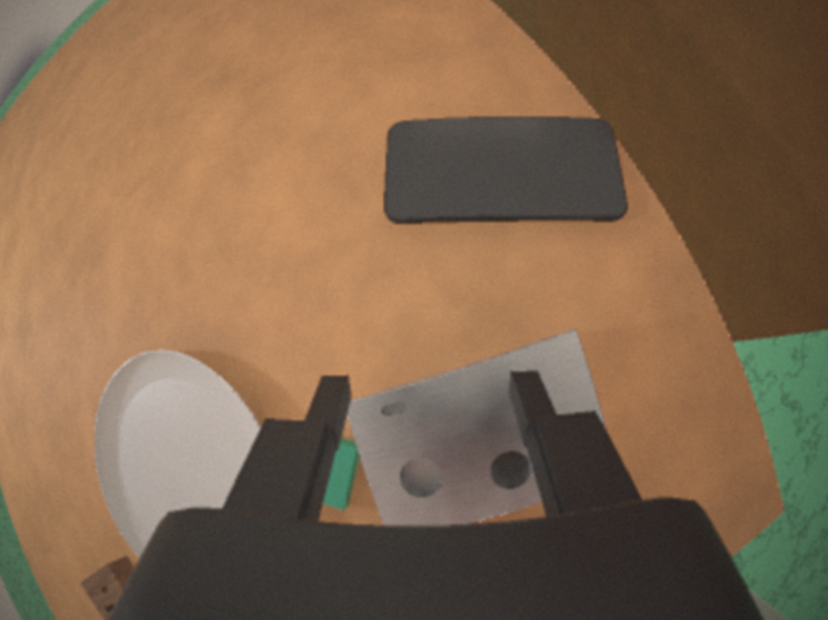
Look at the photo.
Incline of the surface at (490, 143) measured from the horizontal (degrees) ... 0
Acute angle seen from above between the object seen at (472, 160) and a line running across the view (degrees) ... 1
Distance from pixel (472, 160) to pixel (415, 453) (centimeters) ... 18
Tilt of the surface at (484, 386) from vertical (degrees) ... 90
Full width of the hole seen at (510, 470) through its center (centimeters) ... 2
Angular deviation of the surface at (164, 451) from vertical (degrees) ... 90
